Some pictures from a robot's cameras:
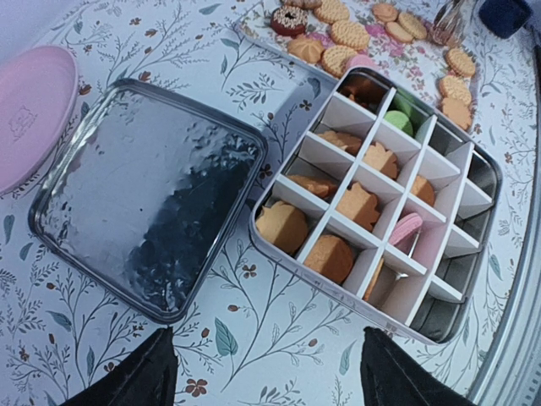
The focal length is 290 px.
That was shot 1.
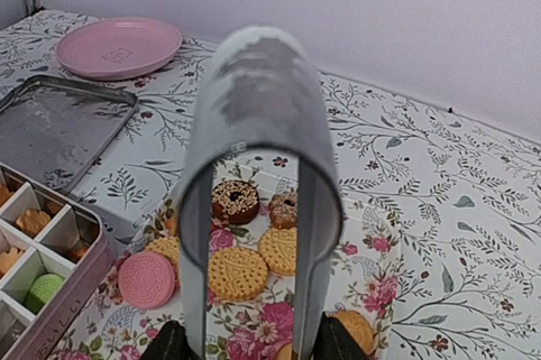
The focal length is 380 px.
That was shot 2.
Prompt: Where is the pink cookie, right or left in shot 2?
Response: Left

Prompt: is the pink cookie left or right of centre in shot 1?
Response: Right

